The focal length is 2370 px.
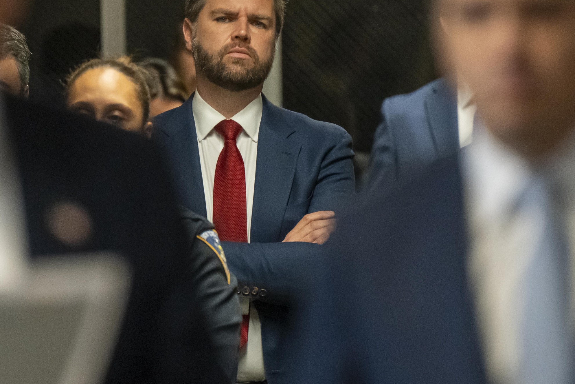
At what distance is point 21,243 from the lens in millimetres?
2936

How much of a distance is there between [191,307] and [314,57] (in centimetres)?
943

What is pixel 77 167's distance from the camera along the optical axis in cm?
310

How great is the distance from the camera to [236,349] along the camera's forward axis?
7.15 meters

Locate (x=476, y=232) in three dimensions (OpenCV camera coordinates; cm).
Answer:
(26, 6, 332)

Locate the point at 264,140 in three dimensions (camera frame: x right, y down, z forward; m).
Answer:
(-0.08, -0.18, 8.47)

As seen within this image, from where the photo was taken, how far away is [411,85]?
12506 mm

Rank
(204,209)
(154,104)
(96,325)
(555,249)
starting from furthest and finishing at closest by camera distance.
(154,104), (204,209), (555,249), (96,325)

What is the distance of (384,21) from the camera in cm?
1257

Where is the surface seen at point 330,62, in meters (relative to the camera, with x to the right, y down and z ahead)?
(0.23, -0.69, 12.56)

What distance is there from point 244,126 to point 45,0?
4.20m

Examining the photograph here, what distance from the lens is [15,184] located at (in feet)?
9.80

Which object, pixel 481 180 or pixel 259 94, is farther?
pixel 259 94

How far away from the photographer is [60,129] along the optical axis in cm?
314

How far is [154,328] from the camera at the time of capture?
10.3 feet

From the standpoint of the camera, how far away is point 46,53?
12.6 metres

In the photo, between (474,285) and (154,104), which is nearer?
(474,285)

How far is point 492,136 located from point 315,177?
518 centimetres

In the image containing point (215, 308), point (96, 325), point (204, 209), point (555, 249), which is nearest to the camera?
point (96, 325)

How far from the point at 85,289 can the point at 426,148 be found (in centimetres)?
555

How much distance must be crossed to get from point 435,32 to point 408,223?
7161 millimetres

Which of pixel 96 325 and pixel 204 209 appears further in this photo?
pixel 204 209

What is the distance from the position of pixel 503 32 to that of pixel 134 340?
636 millimetres
